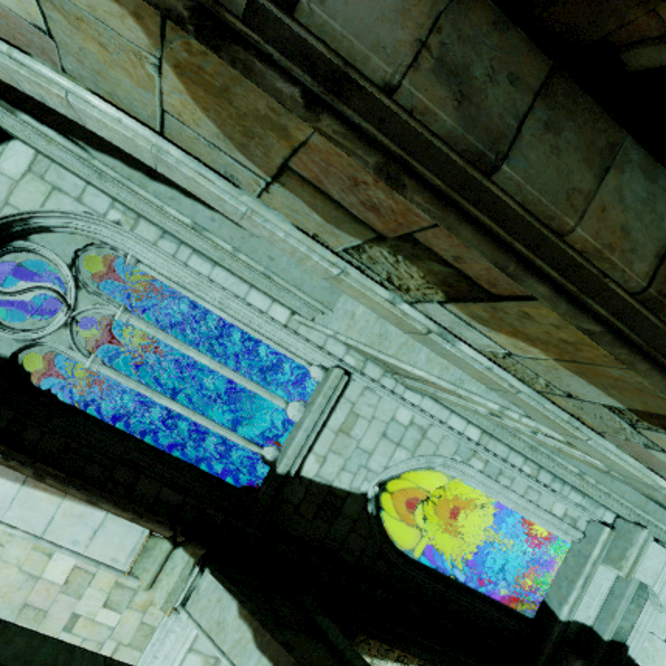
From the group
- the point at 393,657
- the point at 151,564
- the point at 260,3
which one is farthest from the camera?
the point at 393,657

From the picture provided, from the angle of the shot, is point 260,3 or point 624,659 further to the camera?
point 624,659

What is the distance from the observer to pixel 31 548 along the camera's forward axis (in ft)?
21.0

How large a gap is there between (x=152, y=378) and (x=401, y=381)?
6.42m

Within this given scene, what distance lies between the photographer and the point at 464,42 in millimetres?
1818

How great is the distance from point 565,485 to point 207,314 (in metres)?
10.8

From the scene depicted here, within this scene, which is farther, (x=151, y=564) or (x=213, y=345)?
(x=213, y=345)

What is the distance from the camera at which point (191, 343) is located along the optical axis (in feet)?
49.0

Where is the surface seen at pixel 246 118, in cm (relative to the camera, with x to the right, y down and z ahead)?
(-40, -97, 226)

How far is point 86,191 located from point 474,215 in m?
5.89

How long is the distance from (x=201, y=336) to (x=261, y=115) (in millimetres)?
13445

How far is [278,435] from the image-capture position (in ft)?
52.6

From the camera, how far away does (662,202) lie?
217 cm

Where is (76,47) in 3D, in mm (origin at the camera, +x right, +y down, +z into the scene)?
(-1306, -1443, 2470)

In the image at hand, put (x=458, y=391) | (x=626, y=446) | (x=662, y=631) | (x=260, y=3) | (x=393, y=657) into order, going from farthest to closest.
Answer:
(x=662, y=631) → (x=393, y=657) → (x=458, y=391) → (x=626, y=446) → (x=260, y=3)

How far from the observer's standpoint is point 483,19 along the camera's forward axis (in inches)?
72.4

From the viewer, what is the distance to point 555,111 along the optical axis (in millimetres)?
1963

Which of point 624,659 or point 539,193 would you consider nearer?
point 539,193

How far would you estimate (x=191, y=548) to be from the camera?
6466 mm

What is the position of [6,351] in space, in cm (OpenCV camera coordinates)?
(-446, 26, 641)

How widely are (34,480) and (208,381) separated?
923 centimetres

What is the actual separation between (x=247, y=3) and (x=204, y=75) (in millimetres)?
514

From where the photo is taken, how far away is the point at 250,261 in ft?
21.9
